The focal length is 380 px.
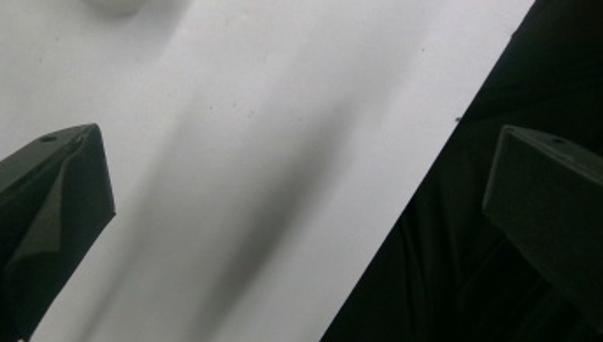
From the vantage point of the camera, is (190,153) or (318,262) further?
(318,262)

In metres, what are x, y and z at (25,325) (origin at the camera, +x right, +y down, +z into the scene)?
(-0.044, 0.025, 0.059)

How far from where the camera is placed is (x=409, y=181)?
0.482 ft

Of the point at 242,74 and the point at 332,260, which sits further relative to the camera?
the point at 332,260

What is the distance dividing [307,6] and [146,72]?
54mm

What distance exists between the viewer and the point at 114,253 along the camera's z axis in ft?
0.405

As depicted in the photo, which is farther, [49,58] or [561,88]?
[561,88]

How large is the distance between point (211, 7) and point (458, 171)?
165 millimetres

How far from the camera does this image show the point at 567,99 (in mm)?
220

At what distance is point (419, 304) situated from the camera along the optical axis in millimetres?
218

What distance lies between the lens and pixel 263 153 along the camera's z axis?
12.9cm

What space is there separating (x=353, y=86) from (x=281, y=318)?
91 millimetres

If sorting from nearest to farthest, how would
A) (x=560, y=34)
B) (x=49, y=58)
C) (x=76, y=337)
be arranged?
(x=49, y=58) < (x=76, y=337) < (x=560, y=34)

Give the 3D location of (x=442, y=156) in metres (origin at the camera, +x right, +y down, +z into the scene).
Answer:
(0.079, -0.008, 0.217)

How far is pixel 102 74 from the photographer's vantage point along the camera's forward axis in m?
0.109

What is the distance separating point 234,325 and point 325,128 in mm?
81

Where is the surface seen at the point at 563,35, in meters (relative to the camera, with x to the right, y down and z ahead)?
(0.143, -0.074, 0.212)

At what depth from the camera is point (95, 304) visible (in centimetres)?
12.6

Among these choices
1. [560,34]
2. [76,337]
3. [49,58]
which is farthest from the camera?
[560,34]

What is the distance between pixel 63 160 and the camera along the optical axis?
67 mm

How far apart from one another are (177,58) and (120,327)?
0.094 m

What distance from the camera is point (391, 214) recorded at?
0.149 meters

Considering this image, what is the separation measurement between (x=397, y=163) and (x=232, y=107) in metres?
0.064
